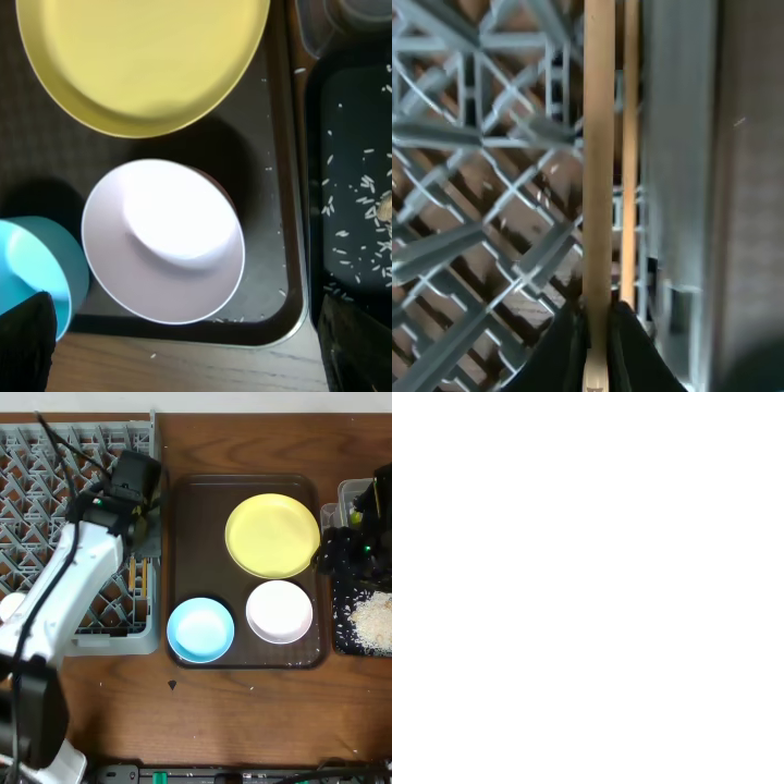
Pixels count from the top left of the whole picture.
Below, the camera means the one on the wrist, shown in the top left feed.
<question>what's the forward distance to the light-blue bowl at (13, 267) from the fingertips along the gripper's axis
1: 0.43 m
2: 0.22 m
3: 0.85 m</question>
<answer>2</answer>
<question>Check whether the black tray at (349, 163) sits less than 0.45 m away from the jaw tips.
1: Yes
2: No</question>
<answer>1</answer>
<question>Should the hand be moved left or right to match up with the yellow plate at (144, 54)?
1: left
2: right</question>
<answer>1</answer>
